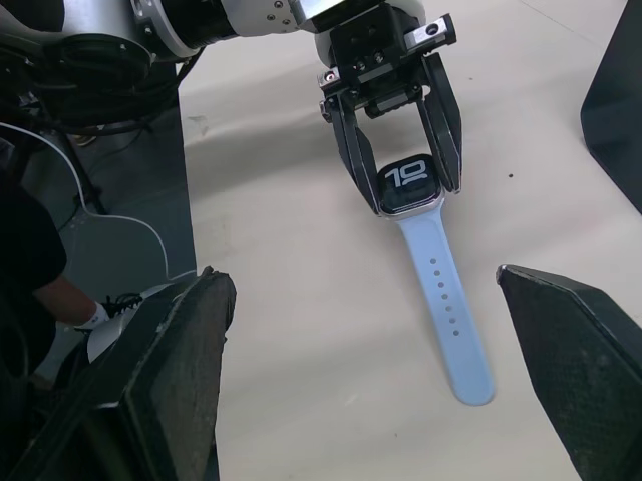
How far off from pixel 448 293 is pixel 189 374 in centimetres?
17.5

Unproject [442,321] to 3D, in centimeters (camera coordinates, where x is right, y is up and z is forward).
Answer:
(6.7, -4.6, 21.6)

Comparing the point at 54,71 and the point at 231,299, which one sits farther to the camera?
the point at 54,71

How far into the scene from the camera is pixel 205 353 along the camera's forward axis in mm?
80

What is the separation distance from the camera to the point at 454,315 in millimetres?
215

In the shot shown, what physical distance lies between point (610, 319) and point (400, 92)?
0.633 feet

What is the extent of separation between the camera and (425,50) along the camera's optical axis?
0.209 metres

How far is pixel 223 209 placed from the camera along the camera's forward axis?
1.069 ft

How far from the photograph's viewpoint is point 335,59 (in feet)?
0.728

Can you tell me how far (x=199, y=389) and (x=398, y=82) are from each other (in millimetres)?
206

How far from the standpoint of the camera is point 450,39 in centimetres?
20.1

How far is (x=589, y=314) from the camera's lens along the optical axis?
0.067m

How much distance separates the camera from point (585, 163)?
0.291m

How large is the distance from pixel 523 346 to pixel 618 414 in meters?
0.030

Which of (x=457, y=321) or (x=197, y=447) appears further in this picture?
(x=457, y=321)

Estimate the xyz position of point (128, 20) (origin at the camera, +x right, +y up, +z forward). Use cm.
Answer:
(-11.9, 13.4, 24.1)

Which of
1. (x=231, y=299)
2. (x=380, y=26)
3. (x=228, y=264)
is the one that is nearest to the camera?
(x=231, y=299)
